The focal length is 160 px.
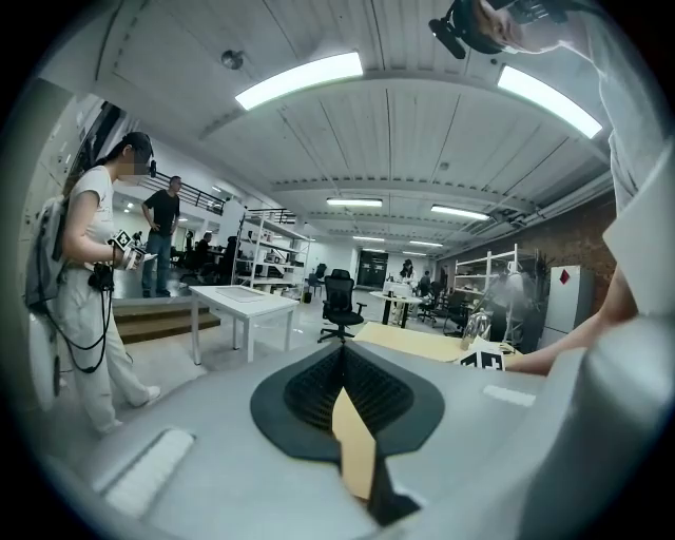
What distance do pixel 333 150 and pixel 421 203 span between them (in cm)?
224.6

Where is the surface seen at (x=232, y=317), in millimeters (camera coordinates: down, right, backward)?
(920, -1788, -2269)

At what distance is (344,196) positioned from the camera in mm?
3471

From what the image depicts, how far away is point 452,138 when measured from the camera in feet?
4.526

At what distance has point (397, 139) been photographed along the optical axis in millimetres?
1677

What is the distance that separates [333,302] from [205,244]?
3.240m

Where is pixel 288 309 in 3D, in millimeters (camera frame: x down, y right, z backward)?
(378, -416, -1220)

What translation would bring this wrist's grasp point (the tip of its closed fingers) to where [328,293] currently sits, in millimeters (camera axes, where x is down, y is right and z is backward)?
(426, -183, -2319)

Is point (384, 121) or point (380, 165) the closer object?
point (384, 121)

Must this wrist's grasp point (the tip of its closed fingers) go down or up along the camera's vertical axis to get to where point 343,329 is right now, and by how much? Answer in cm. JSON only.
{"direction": "down", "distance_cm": 93.6}

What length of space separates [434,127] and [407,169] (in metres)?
0.901

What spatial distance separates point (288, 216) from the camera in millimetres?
6485

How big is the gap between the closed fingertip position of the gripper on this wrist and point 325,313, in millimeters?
2229

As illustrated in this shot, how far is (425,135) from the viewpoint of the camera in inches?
58.37

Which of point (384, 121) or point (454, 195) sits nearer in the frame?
point (384, 121)

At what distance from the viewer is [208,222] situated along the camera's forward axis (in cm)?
588.0

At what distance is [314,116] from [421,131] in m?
1.285

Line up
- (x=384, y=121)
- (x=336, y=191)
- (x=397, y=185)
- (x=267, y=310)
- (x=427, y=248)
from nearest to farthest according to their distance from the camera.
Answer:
(x=267, y=310) → (x=384, y=121) → (x=397, y=185) → (x=336, y=191) → (x=427, y=248)

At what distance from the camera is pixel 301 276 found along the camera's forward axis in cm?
428.3

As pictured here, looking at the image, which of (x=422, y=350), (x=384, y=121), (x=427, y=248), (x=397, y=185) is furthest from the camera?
(x=427, y=248)

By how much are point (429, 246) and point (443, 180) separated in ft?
9.081

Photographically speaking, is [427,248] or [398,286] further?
[427,248]

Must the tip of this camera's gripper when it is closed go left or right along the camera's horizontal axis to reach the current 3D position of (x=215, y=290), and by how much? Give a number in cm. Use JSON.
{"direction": "left", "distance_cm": 103.8}

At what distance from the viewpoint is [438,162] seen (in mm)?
1883

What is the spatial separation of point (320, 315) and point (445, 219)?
13.205 feet

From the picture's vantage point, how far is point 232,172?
2.422 meters

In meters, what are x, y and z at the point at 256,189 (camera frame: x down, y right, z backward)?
(-1.653, -1.857, -3.125)
